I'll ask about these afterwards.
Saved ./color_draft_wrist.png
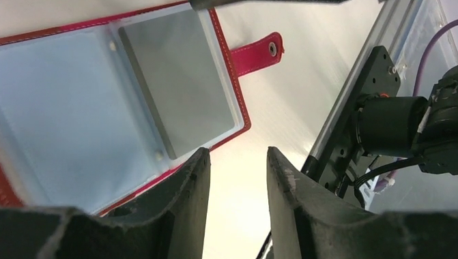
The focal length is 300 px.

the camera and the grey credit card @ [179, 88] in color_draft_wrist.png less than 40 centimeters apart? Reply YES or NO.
YES
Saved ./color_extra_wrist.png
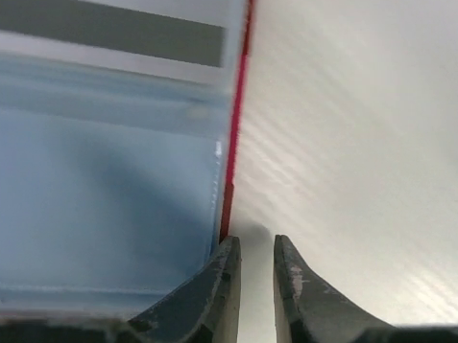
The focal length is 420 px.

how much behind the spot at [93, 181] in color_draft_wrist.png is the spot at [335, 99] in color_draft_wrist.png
The spot at [335, 99] in color_draft_wrist.png sits 13.8 centimeters further back.
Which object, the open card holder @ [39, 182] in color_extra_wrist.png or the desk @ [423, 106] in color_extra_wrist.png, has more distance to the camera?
The farther one is the desk.
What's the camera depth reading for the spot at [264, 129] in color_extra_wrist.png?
15.0 centimeters, roughly.
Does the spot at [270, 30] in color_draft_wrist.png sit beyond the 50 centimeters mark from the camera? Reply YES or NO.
NO
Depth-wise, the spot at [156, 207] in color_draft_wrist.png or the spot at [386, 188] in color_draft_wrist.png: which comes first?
Looks like the spot at [156, 207] in color_draft_wrist.png.
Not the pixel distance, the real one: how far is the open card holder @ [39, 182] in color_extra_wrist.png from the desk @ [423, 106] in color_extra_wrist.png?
Approximately 14.3 centimeters.
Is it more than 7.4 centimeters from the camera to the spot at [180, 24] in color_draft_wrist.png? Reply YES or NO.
YES
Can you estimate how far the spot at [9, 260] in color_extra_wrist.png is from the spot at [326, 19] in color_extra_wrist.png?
I get 13.5 centimeters.
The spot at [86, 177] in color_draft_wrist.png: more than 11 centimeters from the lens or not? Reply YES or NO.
YES
